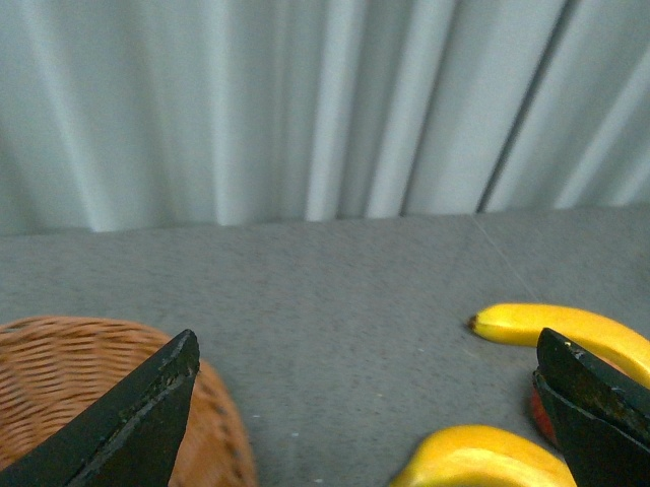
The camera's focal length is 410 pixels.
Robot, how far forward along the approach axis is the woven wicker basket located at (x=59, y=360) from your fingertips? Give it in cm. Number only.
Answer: 12.1
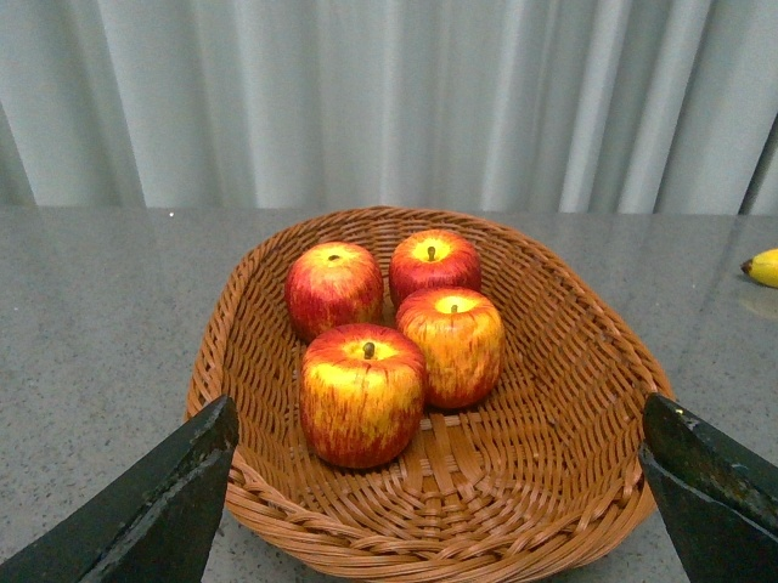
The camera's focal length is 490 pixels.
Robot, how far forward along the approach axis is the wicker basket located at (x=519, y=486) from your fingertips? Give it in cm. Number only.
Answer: 8.8
